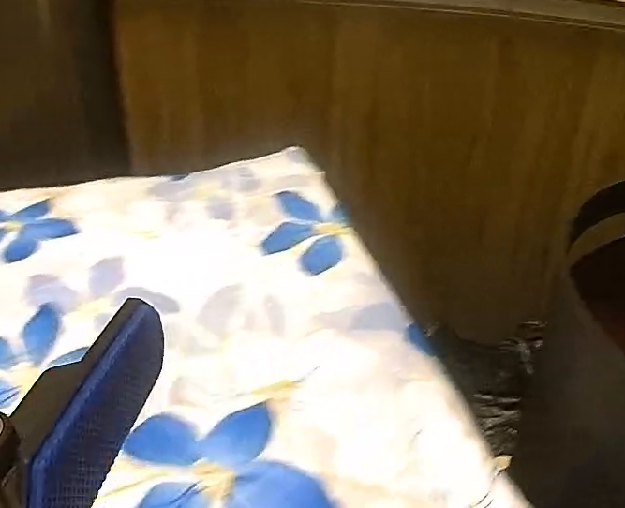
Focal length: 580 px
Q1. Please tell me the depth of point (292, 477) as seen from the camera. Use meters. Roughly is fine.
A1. Approximately 0.26 m.

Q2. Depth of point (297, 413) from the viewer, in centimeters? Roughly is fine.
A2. Looks like 29 cm.

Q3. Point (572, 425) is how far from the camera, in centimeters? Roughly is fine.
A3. Estimated at 25 cm.

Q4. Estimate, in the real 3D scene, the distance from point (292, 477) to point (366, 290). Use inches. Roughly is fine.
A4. My estimate is 6 in.

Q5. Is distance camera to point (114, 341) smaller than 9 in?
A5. yes

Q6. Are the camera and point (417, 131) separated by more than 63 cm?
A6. yes

